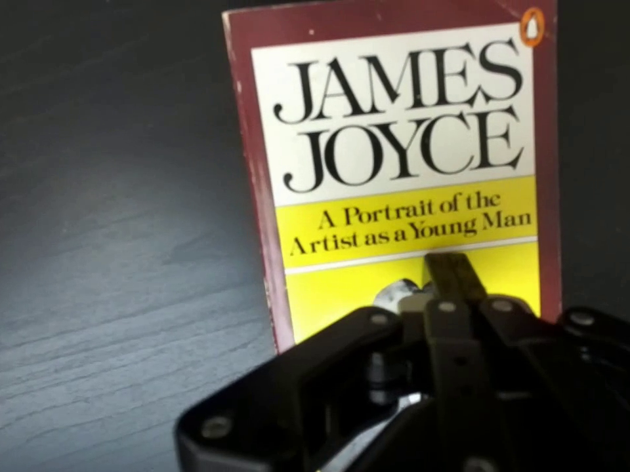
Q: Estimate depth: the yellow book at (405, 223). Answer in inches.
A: 6.5 in
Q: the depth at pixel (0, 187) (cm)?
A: 17.4 cm
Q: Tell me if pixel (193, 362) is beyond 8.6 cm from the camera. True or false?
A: true
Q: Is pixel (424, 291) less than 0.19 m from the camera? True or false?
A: true
